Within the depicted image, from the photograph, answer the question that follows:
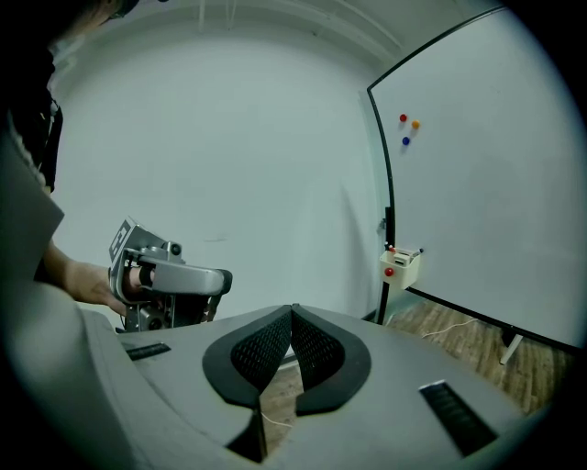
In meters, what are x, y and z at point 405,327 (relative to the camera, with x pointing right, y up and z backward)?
(1.128, -0.941, -1.009)

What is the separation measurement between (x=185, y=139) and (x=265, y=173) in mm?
495

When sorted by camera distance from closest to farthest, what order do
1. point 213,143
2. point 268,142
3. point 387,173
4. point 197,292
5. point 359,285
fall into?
point 197,292 → point 387,173 → point 213,143 → point 268,142 → point 359,285

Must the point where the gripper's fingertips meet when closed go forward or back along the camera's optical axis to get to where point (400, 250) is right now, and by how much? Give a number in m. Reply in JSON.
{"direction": "forward", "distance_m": 0.358}

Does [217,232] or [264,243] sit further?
[264,243]

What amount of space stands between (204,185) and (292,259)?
0.644 metres

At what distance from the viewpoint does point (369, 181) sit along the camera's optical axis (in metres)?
1.058

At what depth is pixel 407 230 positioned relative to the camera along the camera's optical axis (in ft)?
1.409

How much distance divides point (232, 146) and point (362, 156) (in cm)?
100.8

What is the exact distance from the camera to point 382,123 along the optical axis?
42.7 centimetres

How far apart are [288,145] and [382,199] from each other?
0.906 m

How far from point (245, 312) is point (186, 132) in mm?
1092

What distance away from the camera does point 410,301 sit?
4.109 feet

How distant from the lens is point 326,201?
90.2 centimetres

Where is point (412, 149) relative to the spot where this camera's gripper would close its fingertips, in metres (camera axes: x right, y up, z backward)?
(0.418, 0.347, -0.241)

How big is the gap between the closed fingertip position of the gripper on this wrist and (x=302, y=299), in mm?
884

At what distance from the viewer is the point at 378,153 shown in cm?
104.9

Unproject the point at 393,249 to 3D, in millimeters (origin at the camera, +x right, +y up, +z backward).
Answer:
(372, -58, -454)

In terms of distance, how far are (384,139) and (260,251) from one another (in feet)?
2.658

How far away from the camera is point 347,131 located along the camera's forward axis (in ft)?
3.082

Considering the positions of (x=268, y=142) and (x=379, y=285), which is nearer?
(x=268, y=142)

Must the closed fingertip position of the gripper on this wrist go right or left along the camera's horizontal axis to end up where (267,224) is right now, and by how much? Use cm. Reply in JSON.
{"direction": "left", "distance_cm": 14.2}

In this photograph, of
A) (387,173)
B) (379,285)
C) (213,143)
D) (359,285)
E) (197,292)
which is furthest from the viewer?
(379,285)

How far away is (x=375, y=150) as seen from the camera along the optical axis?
1.044 meters

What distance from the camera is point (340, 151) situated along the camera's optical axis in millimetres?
924

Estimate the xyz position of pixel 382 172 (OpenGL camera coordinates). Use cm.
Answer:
(79.5, 55.8, -106.7)

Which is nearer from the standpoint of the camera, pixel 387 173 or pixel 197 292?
pixel 197 292
